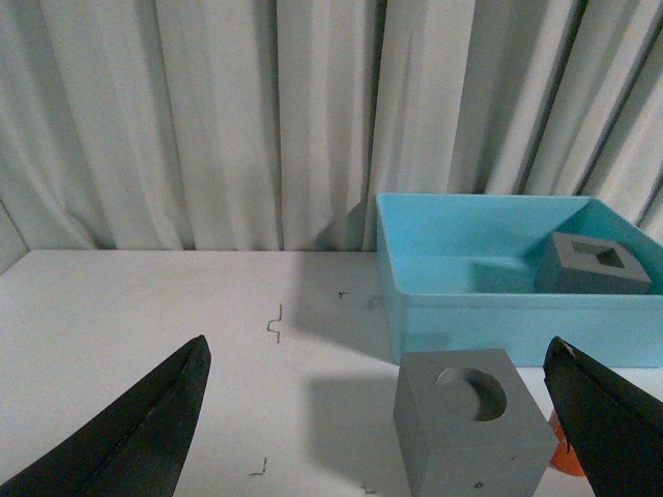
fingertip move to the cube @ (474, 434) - Right by 3.5 in, down by 6.9 in, forward by 4.1 in.
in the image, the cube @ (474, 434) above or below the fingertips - Below.
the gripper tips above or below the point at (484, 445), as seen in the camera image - Above.
